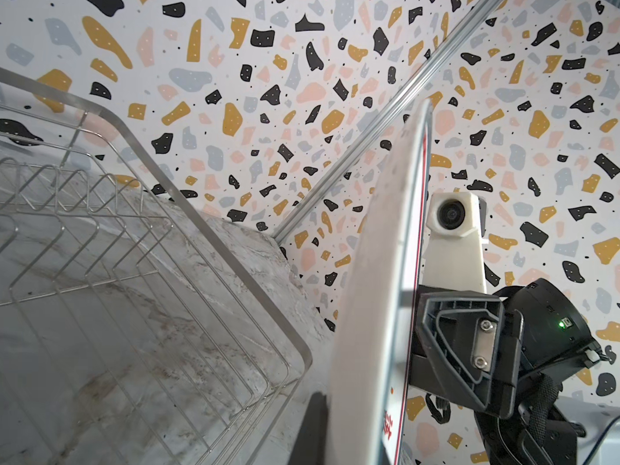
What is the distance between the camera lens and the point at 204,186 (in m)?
0.663

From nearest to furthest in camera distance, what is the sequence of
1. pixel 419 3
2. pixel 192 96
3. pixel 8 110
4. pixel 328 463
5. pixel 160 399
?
pixel 328 463 → pixel 160 399 → pixel 8 110 → pixel 192 96 → pixel 419 3

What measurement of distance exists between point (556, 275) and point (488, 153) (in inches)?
11.80

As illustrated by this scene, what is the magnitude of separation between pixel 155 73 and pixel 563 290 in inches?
33.13

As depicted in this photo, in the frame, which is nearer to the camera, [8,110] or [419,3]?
[8,110]

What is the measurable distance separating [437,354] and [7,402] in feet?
1.004

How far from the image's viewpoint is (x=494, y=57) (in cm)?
71.5

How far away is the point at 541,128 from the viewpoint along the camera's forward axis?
0.648m

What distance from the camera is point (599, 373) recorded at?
512mm

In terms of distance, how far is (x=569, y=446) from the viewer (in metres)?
0.212

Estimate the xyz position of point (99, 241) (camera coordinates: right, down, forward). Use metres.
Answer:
(-0.266, 0.012, 0.402)

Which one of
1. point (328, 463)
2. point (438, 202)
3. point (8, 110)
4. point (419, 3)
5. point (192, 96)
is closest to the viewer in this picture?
point (328, 463)

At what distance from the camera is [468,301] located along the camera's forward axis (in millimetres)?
170

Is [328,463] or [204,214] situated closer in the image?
[328,463]

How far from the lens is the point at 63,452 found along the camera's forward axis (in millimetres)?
233

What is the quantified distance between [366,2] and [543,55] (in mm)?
456

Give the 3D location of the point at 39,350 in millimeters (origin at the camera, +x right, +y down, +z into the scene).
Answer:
(-230, 95, 271)

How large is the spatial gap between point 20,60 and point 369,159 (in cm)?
67.3

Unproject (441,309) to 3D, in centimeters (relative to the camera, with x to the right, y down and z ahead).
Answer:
(7.2, 4.0, 15.3)

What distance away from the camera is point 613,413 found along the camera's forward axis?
24.0 cm

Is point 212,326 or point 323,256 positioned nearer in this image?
point 212,326

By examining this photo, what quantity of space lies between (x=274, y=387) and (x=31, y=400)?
0.268m

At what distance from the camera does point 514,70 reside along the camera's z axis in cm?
69.2
